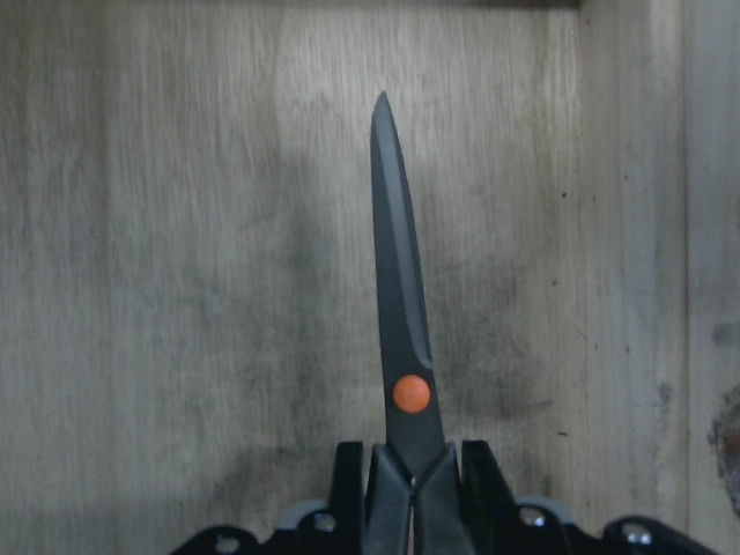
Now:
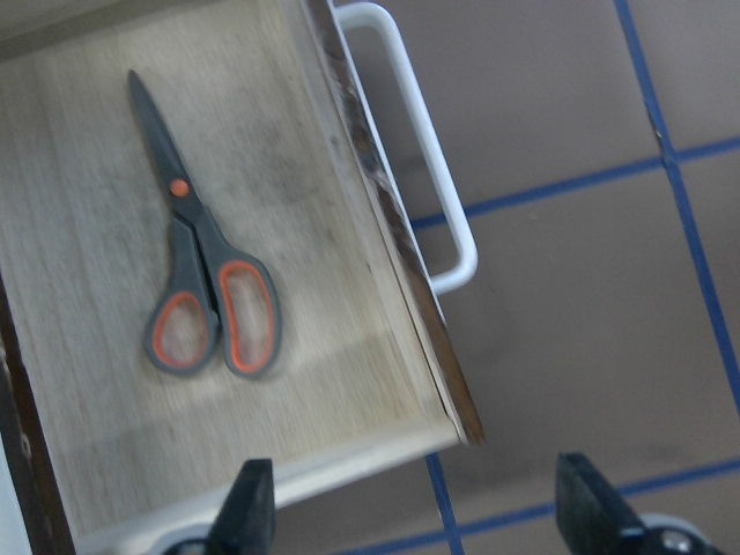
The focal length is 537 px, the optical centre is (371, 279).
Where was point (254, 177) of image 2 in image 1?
[455, 356]
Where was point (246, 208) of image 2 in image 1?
hidden
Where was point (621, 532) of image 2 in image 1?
on the gripper
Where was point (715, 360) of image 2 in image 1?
out of view
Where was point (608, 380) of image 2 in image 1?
out of view
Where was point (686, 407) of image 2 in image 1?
out of view
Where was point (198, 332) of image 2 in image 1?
out of view
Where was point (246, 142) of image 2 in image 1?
[459, 291]
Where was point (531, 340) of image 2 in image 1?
out of view
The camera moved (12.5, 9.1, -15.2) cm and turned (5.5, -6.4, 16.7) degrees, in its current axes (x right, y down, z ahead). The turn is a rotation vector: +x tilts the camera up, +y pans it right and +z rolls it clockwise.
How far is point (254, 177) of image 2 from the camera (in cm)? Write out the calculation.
Same point in image 1: (455, 356)
Lens distortion: small
Without the rotation = (455, 356) rotated by (-5.5, 6.4, -16.7) degrees = (546, 374)
Disparity in x = 546 − 254 = 292 px
Pixels from centre = 546 − 371 = 175 px
Depth = (focal length × move right − pixels from centre × move ahead) ÷ disparity = (537 × 12.5 − 175 × (-15.2)) ÷ 292 = (6712.5 − (-2660)) ÷ 292 = 9372.5 ÷ 292 = 32.1 cm
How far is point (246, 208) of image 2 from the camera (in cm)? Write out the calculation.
Same point in image 1: hidden, so can't triangulate
Estimated depth ≈ 32.1 cm
